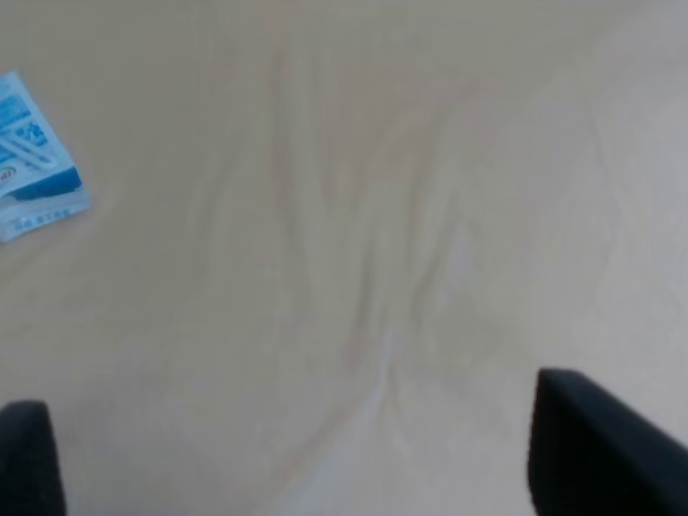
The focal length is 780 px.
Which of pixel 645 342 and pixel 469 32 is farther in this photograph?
pixel 469 32

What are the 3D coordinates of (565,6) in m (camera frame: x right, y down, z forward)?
(0.172, -0.195, 0.610)

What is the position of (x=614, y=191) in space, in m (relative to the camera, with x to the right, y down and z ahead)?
(0.172, -0.042, 0.497)

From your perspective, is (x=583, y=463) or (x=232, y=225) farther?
(x=232, y=225)

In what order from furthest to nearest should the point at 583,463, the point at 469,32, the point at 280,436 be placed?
the point at 469,32, the point at 280,436, the point at 583,463

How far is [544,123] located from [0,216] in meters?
0.353

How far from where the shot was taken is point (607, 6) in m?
0.610

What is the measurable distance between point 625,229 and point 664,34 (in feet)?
0.648

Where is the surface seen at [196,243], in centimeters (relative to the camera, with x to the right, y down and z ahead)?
(-9.0, -0.9, 47.4)

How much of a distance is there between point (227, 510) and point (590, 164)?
31.3 centimetres

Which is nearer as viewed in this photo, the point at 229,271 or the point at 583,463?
the point at 583,463

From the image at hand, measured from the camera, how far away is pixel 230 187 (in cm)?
50.1

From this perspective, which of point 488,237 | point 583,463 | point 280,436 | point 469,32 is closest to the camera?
point 583,463

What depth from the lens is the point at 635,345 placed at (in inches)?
16.92

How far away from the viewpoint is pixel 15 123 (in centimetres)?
48.6

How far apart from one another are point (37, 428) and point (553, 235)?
15.63 inches

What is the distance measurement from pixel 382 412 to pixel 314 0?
1.167ft

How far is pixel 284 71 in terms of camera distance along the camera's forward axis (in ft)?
1.864

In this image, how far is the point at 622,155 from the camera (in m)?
0.515

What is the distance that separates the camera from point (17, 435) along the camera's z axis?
11.5 centimetres

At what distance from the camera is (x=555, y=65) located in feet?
1.866

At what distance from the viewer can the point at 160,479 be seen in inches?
15.23

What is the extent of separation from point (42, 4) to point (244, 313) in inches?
13.49
